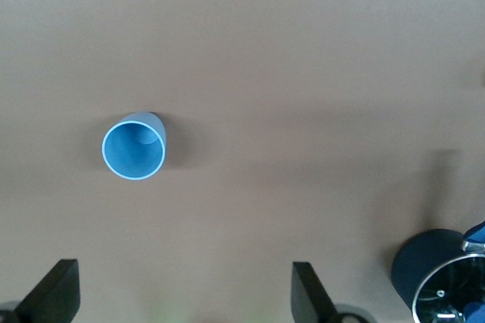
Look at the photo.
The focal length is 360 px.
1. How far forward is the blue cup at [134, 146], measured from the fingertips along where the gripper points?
approximately 38 centimetres
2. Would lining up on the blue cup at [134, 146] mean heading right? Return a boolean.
false
